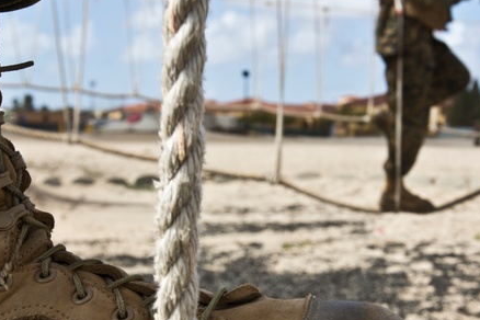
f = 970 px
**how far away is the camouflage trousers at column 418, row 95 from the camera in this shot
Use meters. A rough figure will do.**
The depth is 4.4 m.

